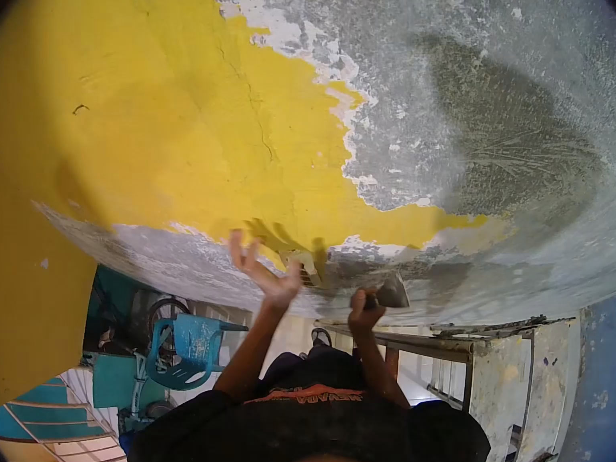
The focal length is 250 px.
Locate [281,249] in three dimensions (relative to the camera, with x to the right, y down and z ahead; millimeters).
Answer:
(-49, 33, 444)

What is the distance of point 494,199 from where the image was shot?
0.744 feet

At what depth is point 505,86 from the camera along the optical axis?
10.8 centimetres

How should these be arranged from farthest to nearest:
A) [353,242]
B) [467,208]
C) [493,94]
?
1. [353,242]
2. [467,208]
3. [493,94]

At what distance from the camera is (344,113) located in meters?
0.170

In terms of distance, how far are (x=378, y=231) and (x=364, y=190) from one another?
0.109 metres

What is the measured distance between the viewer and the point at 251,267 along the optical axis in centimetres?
33.1

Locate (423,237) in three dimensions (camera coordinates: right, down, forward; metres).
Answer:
(0.175, 0.009, 0.344)

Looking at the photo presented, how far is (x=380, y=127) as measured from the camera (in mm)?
177

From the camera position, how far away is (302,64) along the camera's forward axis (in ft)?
0.439

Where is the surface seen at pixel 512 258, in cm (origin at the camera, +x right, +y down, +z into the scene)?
(41.6, 5.1, 37.1)

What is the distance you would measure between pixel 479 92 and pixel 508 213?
7.78 inches

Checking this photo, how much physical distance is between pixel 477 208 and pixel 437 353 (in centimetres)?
24.6

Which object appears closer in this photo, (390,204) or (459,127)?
(459,127)

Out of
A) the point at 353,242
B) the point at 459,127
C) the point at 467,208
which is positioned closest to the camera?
the point at 459,127

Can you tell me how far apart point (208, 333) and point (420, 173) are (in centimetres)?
171.0

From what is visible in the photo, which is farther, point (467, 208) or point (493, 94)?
point (467, 208)

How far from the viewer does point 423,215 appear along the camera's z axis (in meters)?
0.287

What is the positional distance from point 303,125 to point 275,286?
243 mm

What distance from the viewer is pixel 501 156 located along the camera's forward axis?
16.8 cm

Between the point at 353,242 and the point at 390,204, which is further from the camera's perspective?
the point at 353,242

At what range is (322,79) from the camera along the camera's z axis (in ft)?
0.475

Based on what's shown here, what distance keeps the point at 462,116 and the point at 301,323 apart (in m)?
1.890
